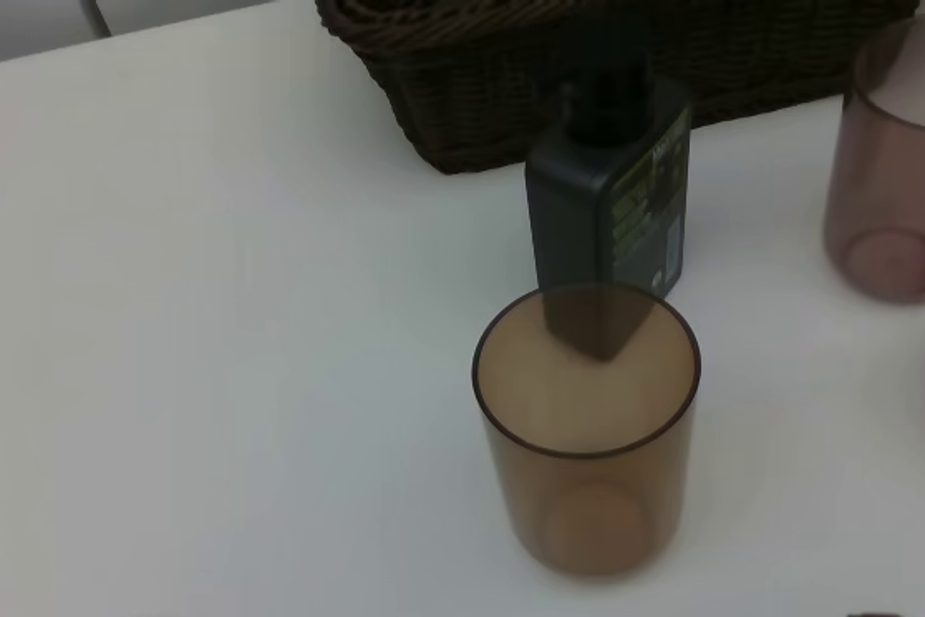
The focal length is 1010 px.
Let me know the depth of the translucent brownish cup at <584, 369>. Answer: Seen from the camera, the translucent brownish cup at <584, 369> lies at a depth of 36.7 cm.
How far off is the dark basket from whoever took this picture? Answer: The dark basket appears at a camera distance of 46.0 cm.
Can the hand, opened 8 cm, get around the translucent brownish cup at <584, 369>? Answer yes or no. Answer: Yes
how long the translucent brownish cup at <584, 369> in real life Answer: Lengthwise, the translucent brownish cup at <584, 369> comes in at around 10.4 cm.
